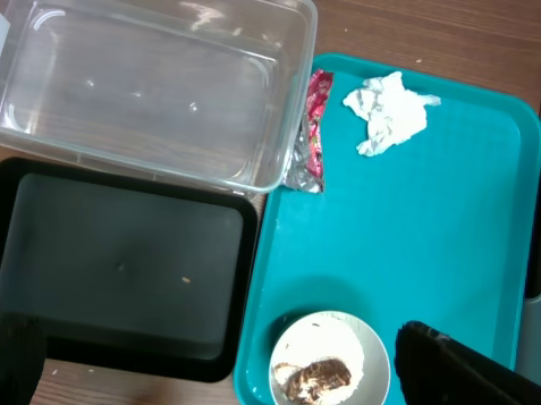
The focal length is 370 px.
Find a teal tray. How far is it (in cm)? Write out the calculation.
Location: (425, 227)
Edges: (262, 225), (524, 274)
Size in pixels = √((524 - 262)² + (274 - 225)²) = 267 px
True size ≈ 30.7 cm
Distance = focal length · true size / size in pixels = 370 · 30.7 / 267 = 42.5 cm
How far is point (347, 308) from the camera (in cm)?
41.0
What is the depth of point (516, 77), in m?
0.45
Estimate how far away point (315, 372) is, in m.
0.38
